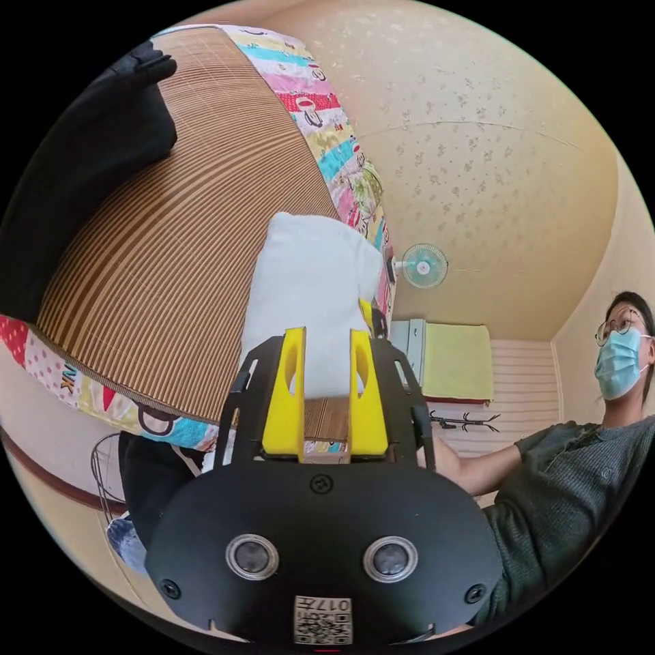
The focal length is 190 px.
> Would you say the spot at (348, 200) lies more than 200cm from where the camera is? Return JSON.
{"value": false}
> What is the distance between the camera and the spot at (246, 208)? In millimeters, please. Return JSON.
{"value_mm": 347}
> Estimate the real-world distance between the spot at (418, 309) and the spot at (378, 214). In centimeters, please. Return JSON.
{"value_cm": 140.6}
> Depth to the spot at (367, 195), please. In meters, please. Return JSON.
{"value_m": 0.945}
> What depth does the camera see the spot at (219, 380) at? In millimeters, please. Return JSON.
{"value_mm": 323}
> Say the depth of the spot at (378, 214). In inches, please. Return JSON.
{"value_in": 48.5}
